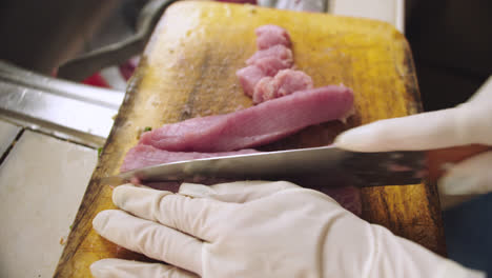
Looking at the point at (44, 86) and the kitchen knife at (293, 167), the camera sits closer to the kitchen knife at (293, 167).
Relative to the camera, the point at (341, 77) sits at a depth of 0.311 m.
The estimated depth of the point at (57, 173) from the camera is 0.279 m.
